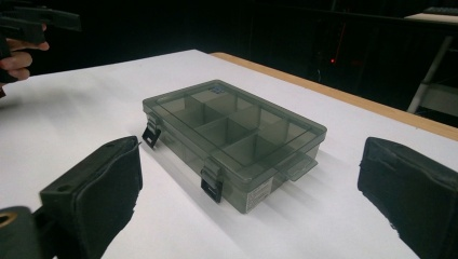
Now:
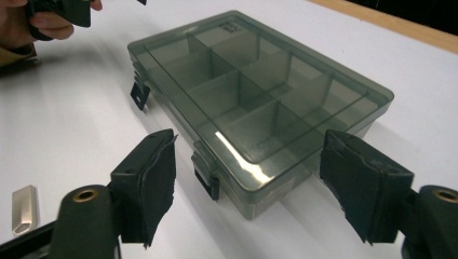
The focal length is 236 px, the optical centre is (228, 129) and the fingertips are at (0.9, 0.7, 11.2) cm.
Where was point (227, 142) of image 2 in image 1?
[228, 157]
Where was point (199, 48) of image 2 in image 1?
[195, 103]
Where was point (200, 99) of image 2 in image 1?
[205, 134]
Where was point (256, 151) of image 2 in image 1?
[247, 160]
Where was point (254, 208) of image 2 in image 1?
[248, 199]
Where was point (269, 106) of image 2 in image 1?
[251, 137]
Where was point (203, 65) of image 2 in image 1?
[199, 115]
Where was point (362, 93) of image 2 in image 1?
[307, 128]
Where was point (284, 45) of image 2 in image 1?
[255, 102]
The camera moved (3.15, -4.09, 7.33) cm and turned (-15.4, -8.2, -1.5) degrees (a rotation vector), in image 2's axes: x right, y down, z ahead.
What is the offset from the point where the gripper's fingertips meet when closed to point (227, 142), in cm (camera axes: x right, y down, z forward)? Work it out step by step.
Match in image 1: (228, 157)
Lens distortion: small
With the camera's turn undone = (228, 157) rotated by (15.4, 8.2, 1.5) degrees = (262, 93)
Shift in y = 93 − 142 = -49 px
Pixels from centre = 93 − 129 = -36 px
Depth = (focal length × move down − pixels from centre × move ahead) ÷ shift = (236 × (-4.09) − (-36) × 7.33) ÷ (-49) = (-965.24 − (-263.88)) ÷ (-49) = -701.36 ÷ (-49) = 14.3 cm
Right of the camera = (x − centre x) × depth ÷ focal length = (227 − 228) × 14.3 ÷ 236 = -0.1 cm
Down from the camera = (y − centre y) × depth ÷ focal length = (142 − 129) × 14.3 ÷ 236 = 0.8 cm
Offset = (right, down, depth) − fingertips = (-0.1, 0.8, 14.3) − (0.9, 0.7, 11.2) = (-1.0, 0.1, 3.1) cm
Between the fingers? no
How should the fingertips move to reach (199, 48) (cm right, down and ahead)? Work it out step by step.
Match in image 1: (195, 103)
Lens distortion: small
With the camera's turn undone = (195, 103) rotated by (15.4, 8.2, 1.5) degrees = (230, 35)
Shift in x = 230 − 199 = 31 px
Pixels from centre = 230 − 228 = 2 px
Depth = (focal length × move right − pixels from centre × move ahead) ÷ shift = (236 × 3.15 − 2 × 7.33) ÷ 31 = (743.4 − 14.66) ÷ 31 = 728.74 ÷ 31 = 23.5 cm
Right of the camera = (x − centre x) × depth ÷ focal length = (199 − 228) × 23.5 ÷ 236 = -2.9 cm
Down from the camera = (y − centre y) × depth ÷ focal length = (48 − 129) × 23.5 ÷ 236 = -8.1 cm
Offset = (right, down, depth) − fingertips = (-2.9, -8.1, 23.5) − (0.9, 0.7, 11.2) = (-3.8, -8.8, 12.3) cm
Between the fingers? no
